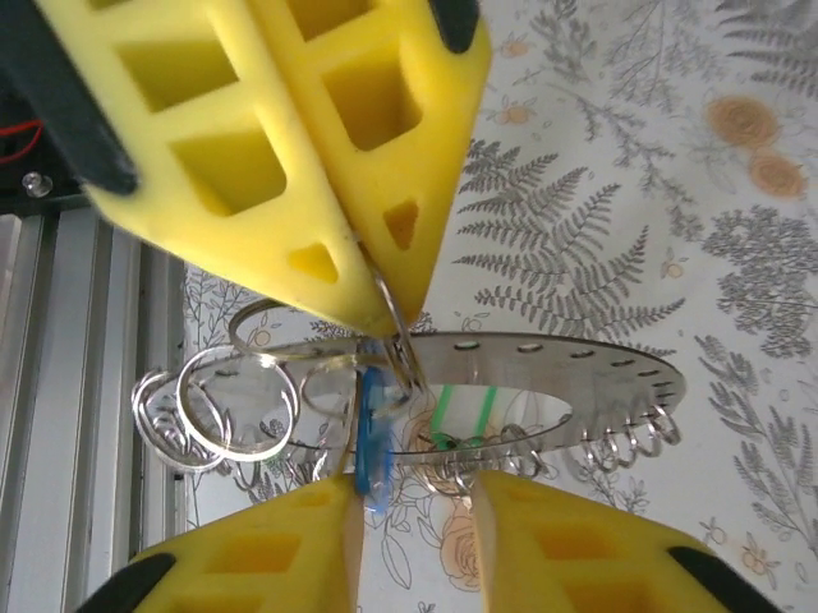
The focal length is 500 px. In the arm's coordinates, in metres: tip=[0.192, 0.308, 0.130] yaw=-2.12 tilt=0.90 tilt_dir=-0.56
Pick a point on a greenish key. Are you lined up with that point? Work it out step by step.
Greenish key: at (467, 409)
Spot straight below the gripper: (417, 528)
Offset right in the image ≈ 0.023 m
Offset up in the image ≈ 0.047 m
Image right, in the arm's axes = (cos(yaw), sin(yaw)) = (cos(-2.12), sin(-2.12)) = (-0.522, -0.853)
Image up, in the arm's axes = (-sin(yaw), cos(yaw)) = (0.853, -0.522)
Move = offset right × image right + offset up × image up = 0.023 × (-0.522, -0.853) + 0.047 × (0.853, -0.522) = (0.028, -0.044) m
New position = tip + move = (0.192, 0.308) + (0.028, -0.044) = (0.220, 0.264) m
Length of the move = √(0.028² + (-0.044)²) = 0.052 m
Lined up (within 0.02 m)? 0.052 ≥ 0.02, so no
